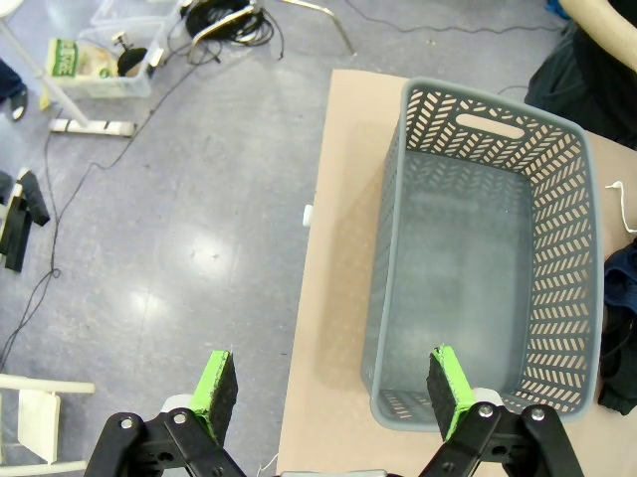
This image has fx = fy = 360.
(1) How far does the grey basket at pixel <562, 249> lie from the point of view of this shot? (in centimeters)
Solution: Close to 33.4 centimeters.
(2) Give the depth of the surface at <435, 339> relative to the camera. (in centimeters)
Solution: About 37.2 centimeters from the camera.
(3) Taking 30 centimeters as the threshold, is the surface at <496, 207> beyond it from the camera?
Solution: yes
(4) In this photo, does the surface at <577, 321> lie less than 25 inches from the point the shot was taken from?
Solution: yes
